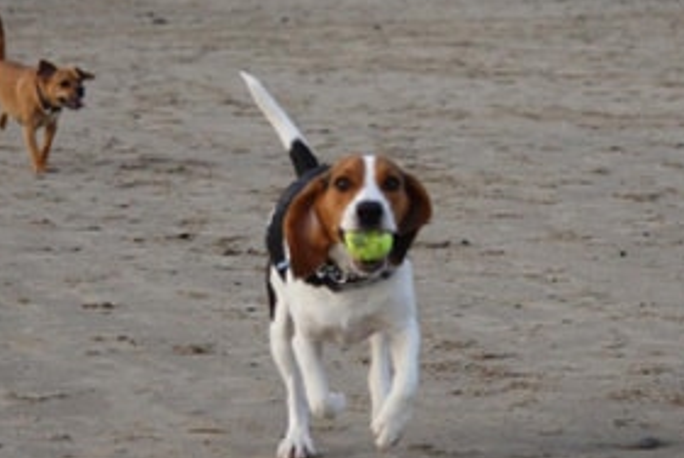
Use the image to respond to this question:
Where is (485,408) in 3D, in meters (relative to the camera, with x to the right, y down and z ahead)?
(0.43, 0.53, 6.23)

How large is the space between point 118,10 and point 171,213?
39.7 feet

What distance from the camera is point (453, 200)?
9805 millimetres

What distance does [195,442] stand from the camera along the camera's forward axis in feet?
19.2

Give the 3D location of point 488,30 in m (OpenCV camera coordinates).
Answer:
(1.29, -1.75, 18.46)

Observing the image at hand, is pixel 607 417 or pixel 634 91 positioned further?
pixel 634 91

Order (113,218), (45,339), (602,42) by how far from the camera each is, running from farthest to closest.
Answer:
(602,42) → (113,218) → (45,339)

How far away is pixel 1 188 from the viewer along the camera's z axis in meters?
10.5

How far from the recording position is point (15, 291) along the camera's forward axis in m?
7.91

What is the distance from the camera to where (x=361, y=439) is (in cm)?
596

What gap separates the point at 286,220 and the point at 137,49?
1184 cm

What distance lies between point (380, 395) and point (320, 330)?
32cm

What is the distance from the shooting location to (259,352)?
6.95 m

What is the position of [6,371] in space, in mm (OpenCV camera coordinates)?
(-1056, 447, 6658)

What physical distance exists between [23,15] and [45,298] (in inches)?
533

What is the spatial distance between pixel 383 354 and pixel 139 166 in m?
5.46

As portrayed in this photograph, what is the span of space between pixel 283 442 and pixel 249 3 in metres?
16.7

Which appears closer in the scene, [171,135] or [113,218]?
[113,218]

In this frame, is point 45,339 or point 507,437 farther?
point 45,339

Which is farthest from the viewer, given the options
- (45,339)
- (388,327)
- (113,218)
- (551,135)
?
(551,135)

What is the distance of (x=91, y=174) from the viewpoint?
1085 centimetres

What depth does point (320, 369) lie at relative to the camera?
5722 millimetres

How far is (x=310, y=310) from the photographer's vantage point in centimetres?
553
